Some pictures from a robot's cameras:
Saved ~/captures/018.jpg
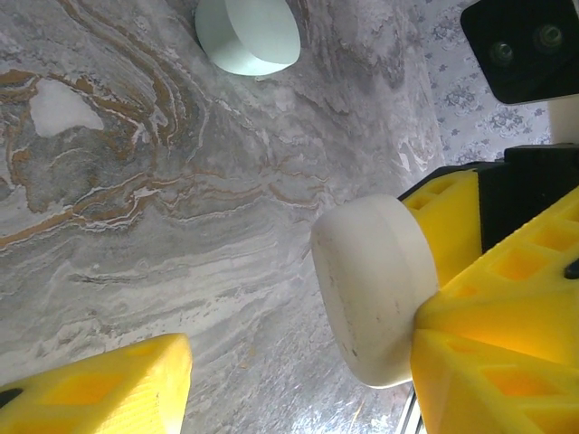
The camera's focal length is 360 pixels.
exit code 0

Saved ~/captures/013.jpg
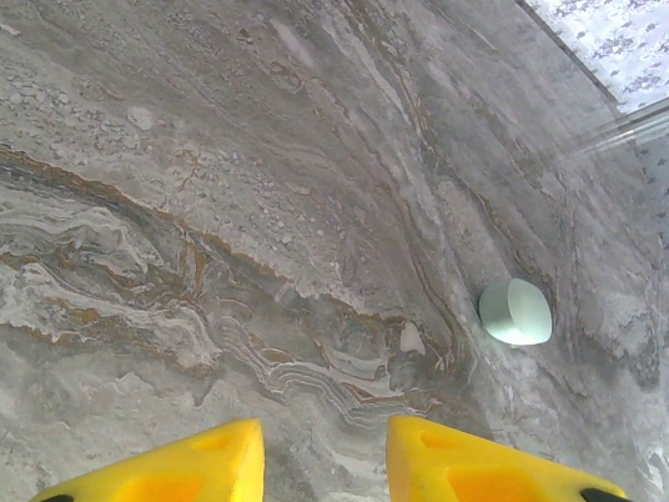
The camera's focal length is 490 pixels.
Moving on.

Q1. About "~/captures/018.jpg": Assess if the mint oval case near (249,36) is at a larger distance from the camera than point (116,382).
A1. yep

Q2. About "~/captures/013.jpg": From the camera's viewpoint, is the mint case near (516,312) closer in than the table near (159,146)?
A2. nope

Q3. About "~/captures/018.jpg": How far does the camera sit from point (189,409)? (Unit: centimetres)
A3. around 14.0 cm

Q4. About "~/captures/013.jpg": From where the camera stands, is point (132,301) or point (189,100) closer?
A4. point (132,301)

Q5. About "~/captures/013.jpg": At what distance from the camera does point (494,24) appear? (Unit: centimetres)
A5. around 50.2 cm

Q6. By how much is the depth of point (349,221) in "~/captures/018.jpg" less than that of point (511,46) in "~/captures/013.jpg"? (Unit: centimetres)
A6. 41.8 cm

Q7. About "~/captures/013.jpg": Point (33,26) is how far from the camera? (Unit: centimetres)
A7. around 17.7 cm

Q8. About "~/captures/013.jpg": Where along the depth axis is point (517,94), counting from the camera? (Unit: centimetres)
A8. around 49.0 cm

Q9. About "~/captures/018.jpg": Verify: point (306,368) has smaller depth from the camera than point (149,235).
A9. nope

